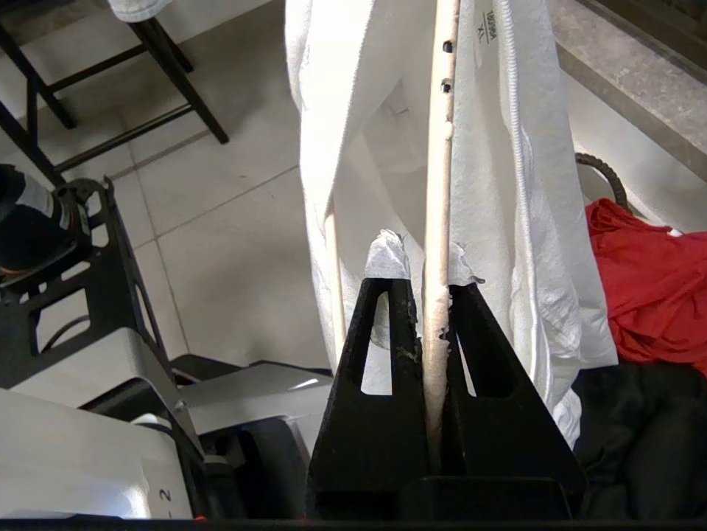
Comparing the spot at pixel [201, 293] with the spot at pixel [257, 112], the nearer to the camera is the spot at pixel [201, 293].
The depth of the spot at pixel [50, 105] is 147 centimeters.
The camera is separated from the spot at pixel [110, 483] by 32 centimeters.
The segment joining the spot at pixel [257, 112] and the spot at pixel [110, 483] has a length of 121 centimeters.
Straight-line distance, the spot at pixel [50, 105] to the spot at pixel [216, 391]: 126 centimeters.
